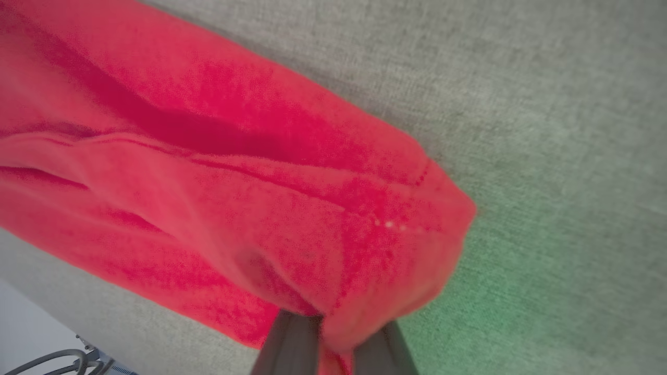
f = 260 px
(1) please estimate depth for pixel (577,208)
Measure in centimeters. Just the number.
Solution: 7.5
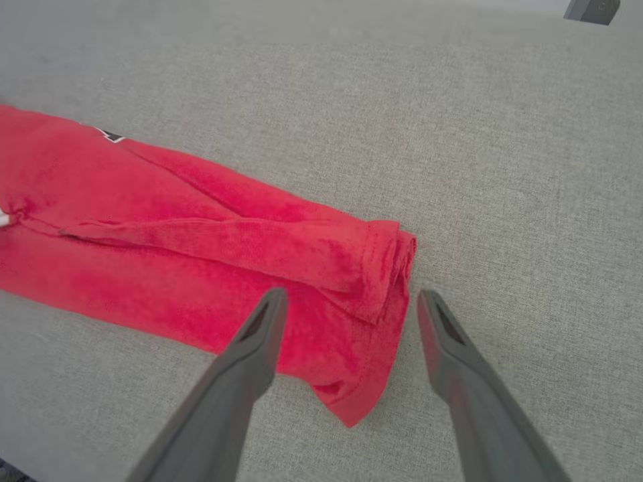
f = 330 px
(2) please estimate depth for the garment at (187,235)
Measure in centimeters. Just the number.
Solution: 20.2
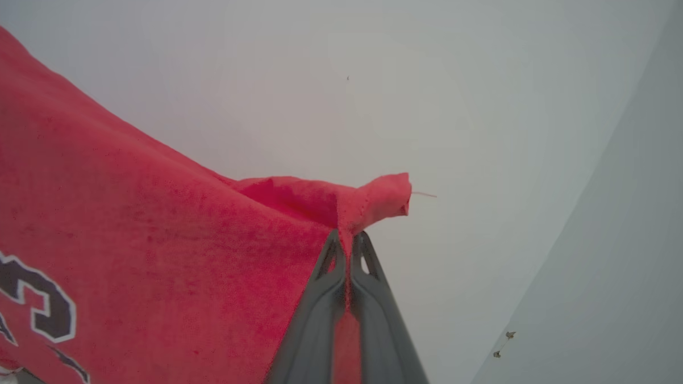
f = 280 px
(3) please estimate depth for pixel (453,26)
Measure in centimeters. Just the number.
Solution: 33.3
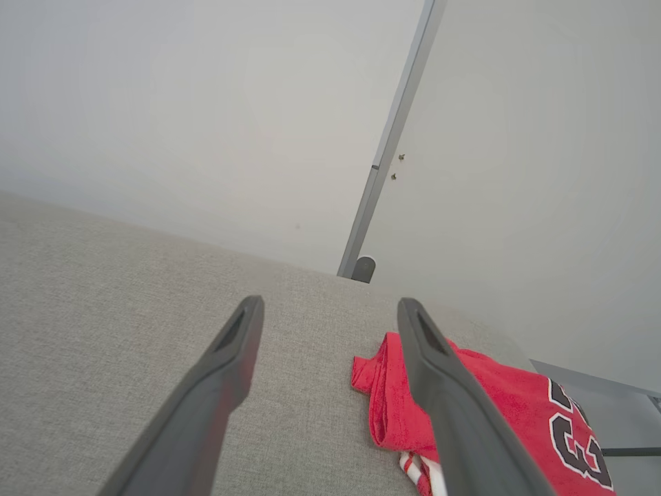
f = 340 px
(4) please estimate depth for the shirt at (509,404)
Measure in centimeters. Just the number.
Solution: 28.0
